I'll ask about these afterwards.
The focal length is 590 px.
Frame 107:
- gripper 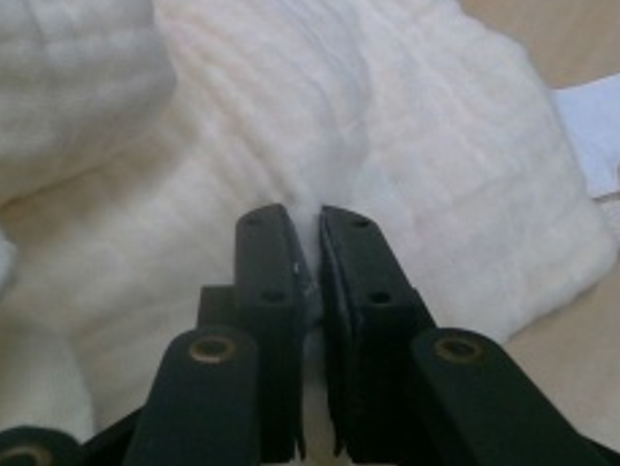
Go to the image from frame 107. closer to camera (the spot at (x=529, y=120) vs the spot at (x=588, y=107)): The spot at (x=529, y=120)
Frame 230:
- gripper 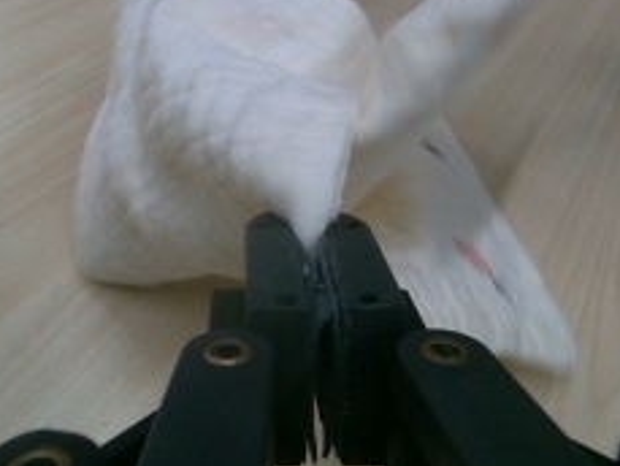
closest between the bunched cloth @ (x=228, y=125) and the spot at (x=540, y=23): The bunched cloth @ (x=228, y=125)
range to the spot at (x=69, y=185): 0.208 metres
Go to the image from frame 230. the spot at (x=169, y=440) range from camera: 0.056 metres
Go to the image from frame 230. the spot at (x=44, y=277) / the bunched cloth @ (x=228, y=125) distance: 0.106 metres
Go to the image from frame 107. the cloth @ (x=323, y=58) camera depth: 0.133 metres
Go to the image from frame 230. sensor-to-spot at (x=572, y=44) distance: 0.359 metres
